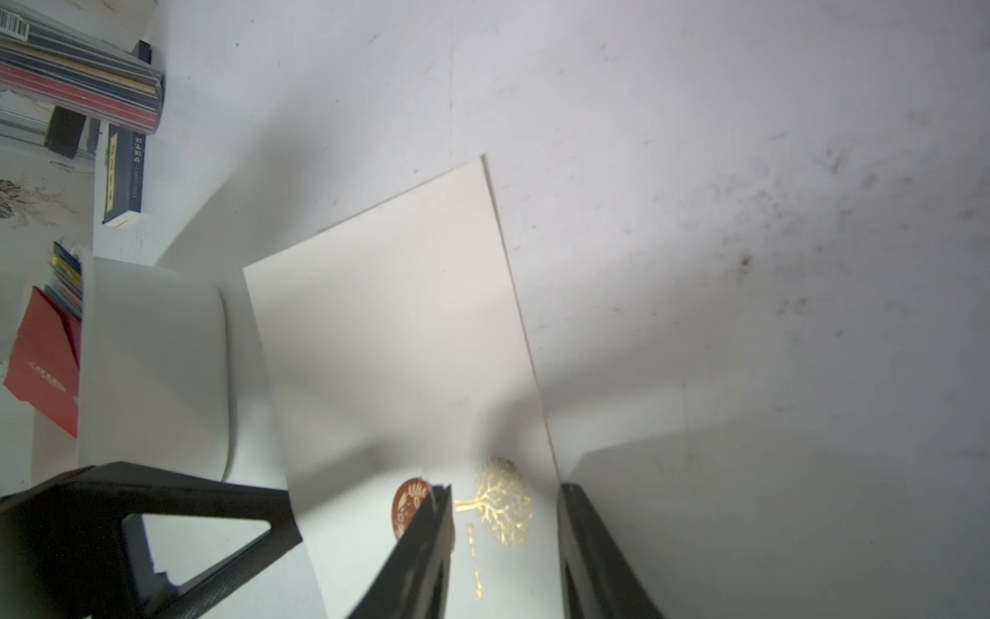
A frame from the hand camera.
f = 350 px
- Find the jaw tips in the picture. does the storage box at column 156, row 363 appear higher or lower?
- higher
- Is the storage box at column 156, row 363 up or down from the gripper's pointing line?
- down
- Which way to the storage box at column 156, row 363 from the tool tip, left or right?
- left
